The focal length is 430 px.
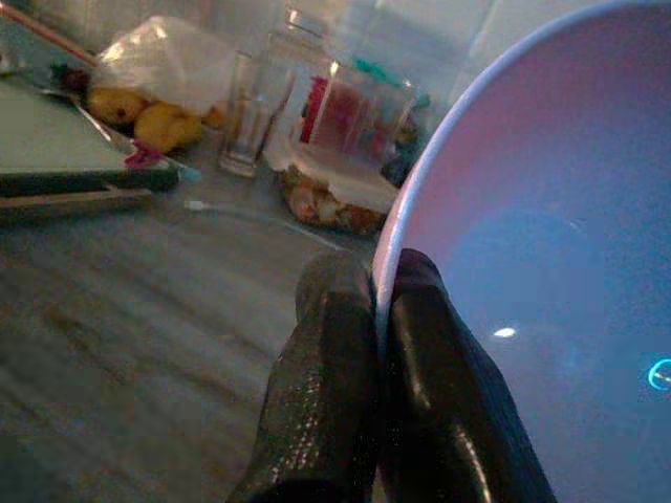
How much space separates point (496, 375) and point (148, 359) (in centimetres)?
19.3

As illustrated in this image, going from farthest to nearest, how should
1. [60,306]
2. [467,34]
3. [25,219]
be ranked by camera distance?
[467,34] > [25,219] > [60,306]

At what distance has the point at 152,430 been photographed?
17.8 centimetres

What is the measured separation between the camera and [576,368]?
5.18 inches

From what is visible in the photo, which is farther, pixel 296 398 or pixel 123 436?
pixel 123 436

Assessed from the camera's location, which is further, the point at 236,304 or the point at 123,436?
the point at 236,304

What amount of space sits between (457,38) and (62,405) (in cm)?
63.0

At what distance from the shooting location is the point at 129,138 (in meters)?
0.466

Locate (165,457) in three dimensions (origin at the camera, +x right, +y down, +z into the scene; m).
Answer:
(-0.068, 0.085, 0.169)

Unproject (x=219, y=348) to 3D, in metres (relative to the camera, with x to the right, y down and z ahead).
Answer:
(-0.064, 0.058, 0.238)

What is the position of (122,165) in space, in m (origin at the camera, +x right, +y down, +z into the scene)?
(-0.191, -0.072, 0.383)

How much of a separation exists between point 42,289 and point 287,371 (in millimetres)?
229

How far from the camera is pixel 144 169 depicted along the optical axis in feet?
1.289

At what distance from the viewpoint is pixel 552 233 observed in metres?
0.127

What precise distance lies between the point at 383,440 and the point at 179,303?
0.224m

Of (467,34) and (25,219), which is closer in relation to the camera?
(25,219)

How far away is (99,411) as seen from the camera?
178mm

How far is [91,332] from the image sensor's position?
0.216m

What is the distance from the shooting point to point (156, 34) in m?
0.475

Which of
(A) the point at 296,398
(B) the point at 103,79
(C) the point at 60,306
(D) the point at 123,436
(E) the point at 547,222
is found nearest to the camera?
(A) the point at 296,398

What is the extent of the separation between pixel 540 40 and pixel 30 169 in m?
0.352

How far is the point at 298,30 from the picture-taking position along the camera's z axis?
677mm

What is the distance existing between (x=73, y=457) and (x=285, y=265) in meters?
0.221
